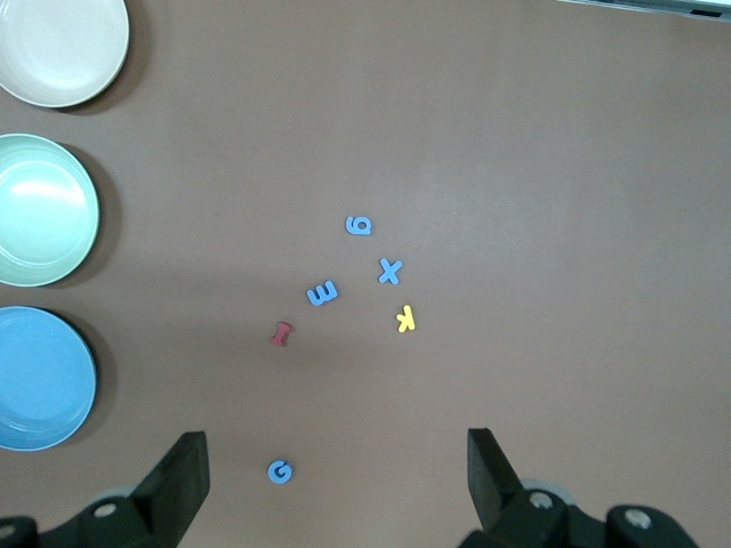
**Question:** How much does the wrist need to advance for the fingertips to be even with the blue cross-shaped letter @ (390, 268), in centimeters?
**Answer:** 43.0 centimeters

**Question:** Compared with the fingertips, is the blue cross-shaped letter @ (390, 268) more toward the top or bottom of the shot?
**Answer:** top

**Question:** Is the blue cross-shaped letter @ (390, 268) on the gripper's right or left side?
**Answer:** right

